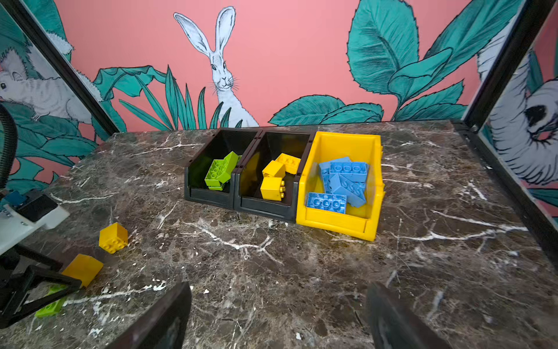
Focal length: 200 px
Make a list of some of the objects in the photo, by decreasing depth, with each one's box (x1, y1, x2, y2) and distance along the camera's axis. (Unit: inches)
black bin: [184, 128, 261, 210]; 19.0 in
black bin: [234, 131, 315, 222]; 17.9 in
yellow toy block: [276, 153, 301, 174]; 17.1 in
green toy block: [205, 152, 240, 190]; 16.7 in
yellow toy block: [262, 161, 285, 178]; 16.2 in
blue toy block: [319, 157, 350, 194]; 15.4 in
yellow toy block: [260, 177, 285, 201]; 14.8 in
yellow toy block: [99, 222, 128, 254]; 14.4 in
blue toy block: [329, 162, 368, 182]; 13.9 in
blue toy block: [306, 192, 347, 214]; 12.8 in
blue toy block: [330, 174, 366, 208]; 12.6 in
yellow bin: [296, 131, 384, 241]; 11.5 in

